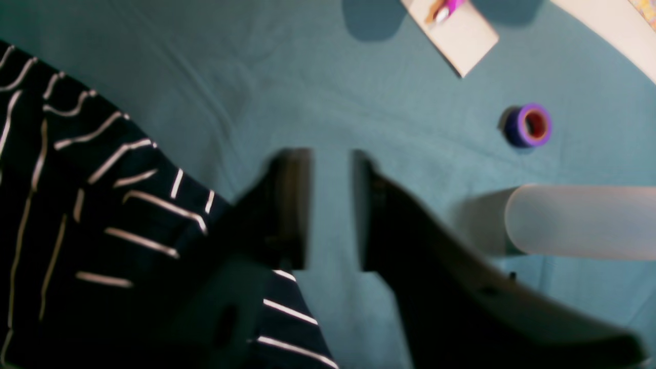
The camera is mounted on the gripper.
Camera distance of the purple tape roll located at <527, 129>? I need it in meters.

0.334m

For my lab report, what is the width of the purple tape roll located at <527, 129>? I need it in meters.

0.056m

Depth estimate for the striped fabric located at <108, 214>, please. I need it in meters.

0.204m

